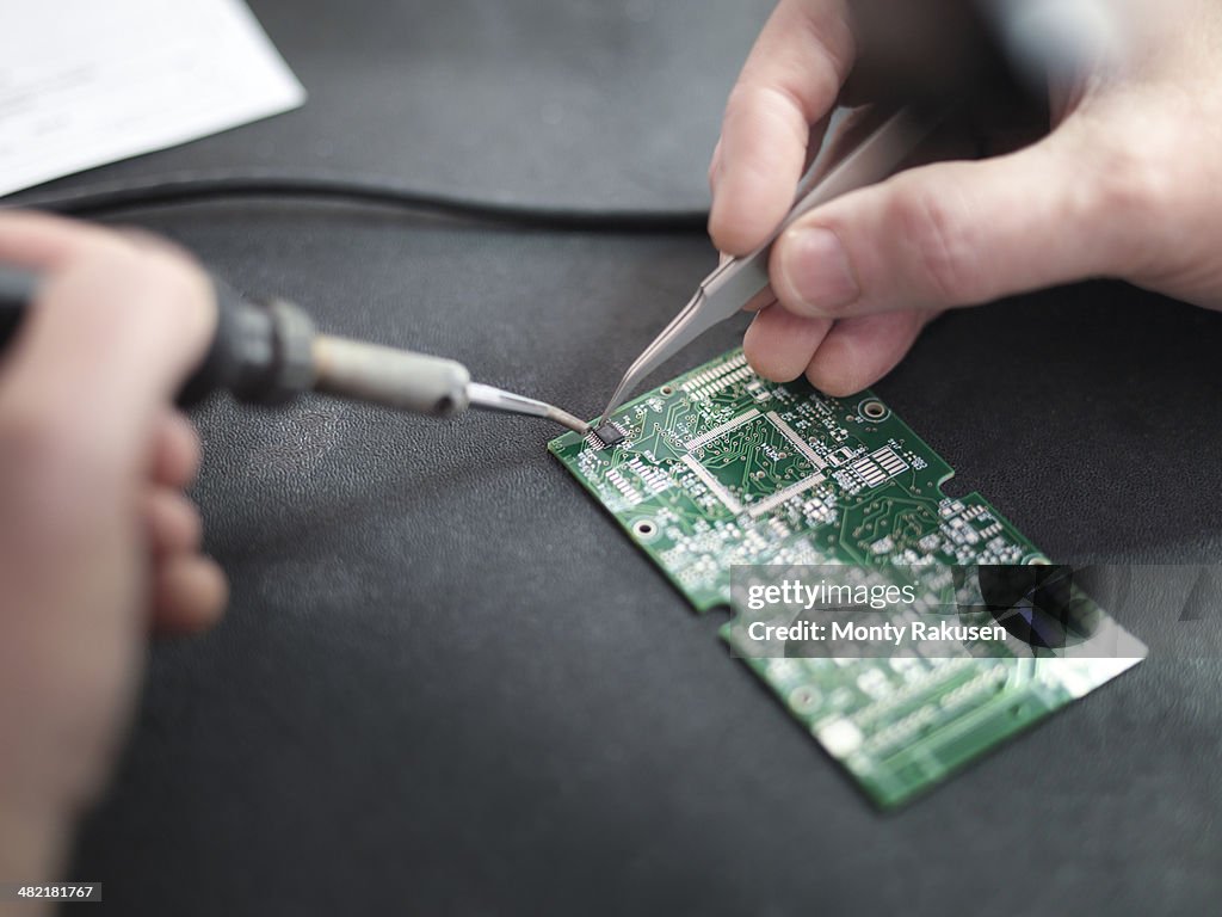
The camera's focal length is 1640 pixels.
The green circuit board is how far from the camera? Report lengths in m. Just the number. 0.267
